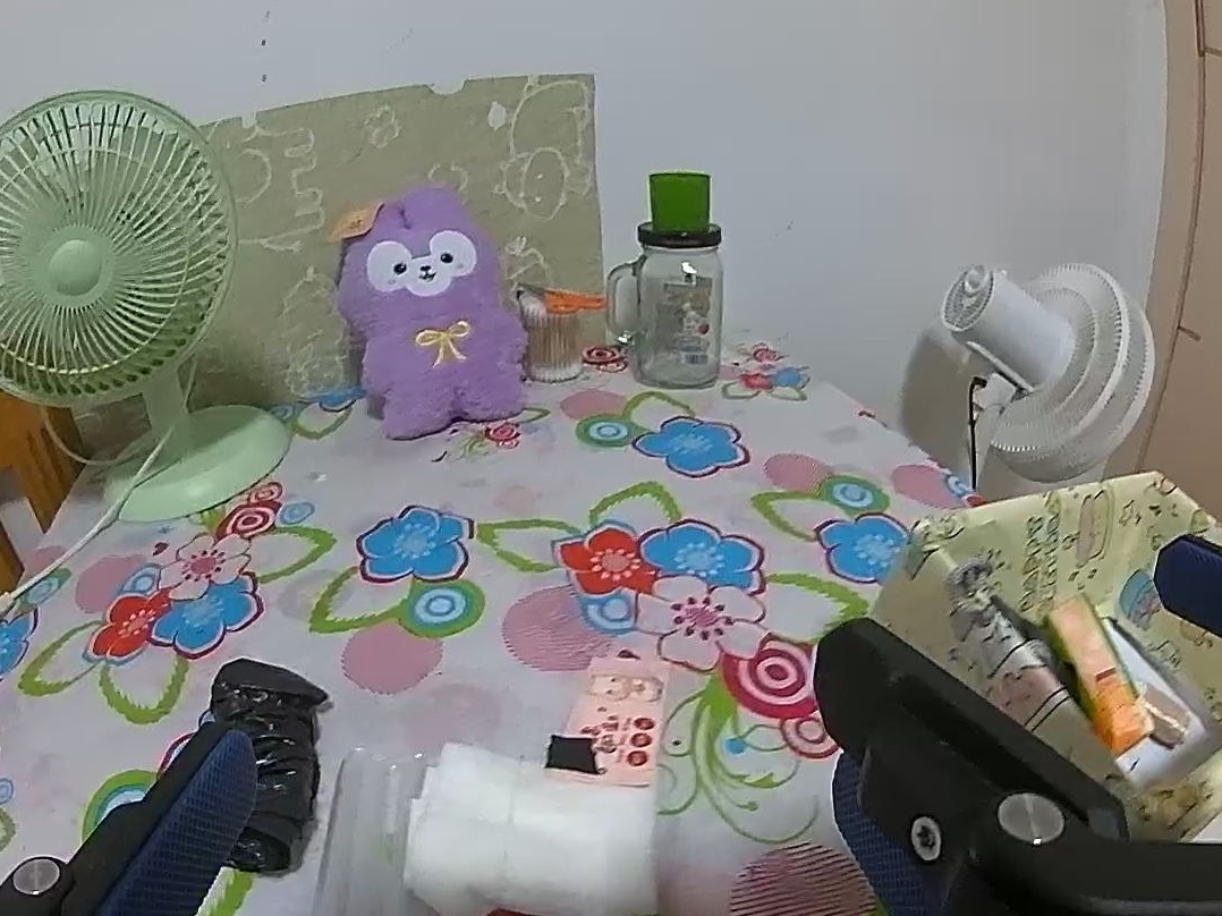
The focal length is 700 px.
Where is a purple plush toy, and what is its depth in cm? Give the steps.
Position in the image: (422, 278)
Opposite edges: (359, 335), (501, 290)
Apparent span = √((501 − 359)² + (335 − 290)²) = 149 px
Real span ≈ 12.2 cm
Distance = focal length × real span / apparent span = 700 × 12.2 / 149 = 57.3 cm
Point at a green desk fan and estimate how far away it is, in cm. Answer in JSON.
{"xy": [88, 231], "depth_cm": 32.6}
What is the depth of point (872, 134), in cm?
64.0
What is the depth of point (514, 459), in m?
0.51
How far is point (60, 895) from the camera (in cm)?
6.2
